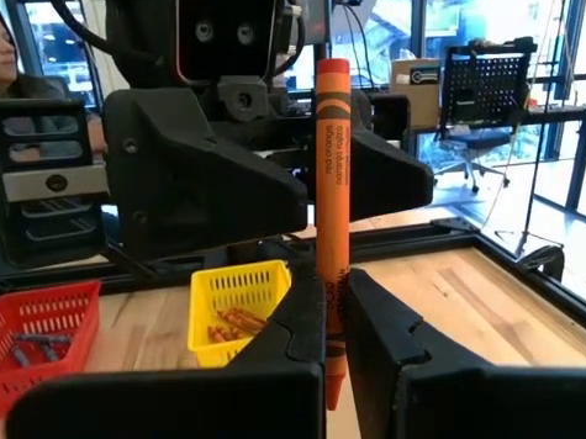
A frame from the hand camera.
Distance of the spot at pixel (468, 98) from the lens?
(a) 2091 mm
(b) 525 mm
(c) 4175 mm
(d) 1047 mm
a

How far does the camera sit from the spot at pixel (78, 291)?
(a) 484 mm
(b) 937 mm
a

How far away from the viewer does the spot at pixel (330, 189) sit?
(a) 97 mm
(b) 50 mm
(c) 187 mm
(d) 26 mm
a

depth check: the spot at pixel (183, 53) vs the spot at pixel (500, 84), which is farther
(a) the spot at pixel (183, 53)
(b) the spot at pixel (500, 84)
b

